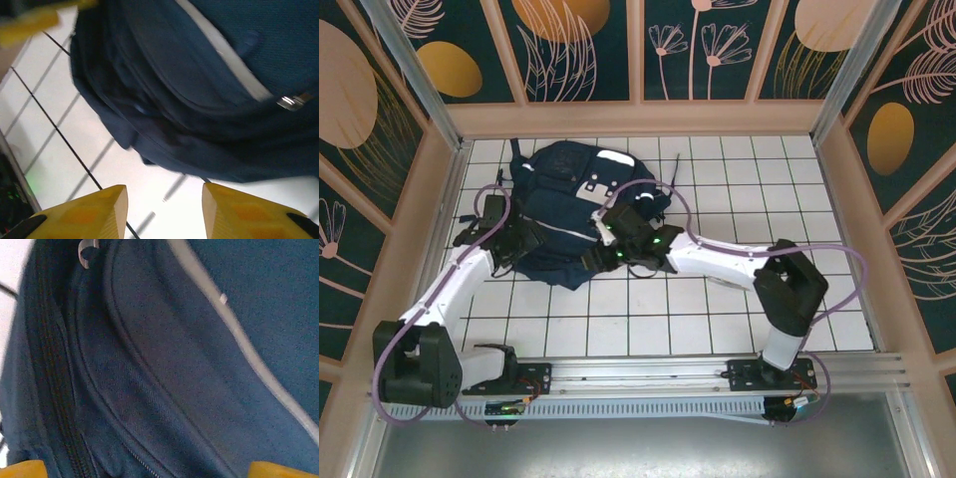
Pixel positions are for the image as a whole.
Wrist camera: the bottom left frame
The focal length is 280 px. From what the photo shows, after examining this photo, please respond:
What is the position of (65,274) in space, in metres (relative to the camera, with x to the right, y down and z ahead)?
(-0.049, -0.044, 0.143)

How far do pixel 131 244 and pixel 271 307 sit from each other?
100 mm

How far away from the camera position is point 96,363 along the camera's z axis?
148 millimetres

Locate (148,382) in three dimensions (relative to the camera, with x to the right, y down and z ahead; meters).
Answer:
(-0.006, 0.014, 0.157)

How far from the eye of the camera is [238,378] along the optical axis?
0.595 feet

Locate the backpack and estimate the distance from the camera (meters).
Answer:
(199, 344), 0.175 meters

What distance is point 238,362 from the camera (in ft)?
0.595

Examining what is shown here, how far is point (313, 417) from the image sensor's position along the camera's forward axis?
0.199 metres

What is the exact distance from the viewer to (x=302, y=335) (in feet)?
0.647

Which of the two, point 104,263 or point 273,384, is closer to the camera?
point 104,263

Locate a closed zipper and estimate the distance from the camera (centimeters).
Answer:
(59, 414), 11.9 centimeters

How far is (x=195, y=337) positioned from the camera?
0.571ft

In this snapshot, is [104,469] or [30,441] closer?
[30,441]

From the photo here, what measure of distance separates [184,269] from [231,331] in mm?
48

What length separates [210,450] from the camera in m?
0.164

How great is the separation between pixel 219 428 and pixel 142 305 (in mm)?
88

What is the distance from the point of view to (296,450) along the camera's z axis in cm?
19.1

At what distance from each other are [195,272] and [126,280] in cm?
4.4
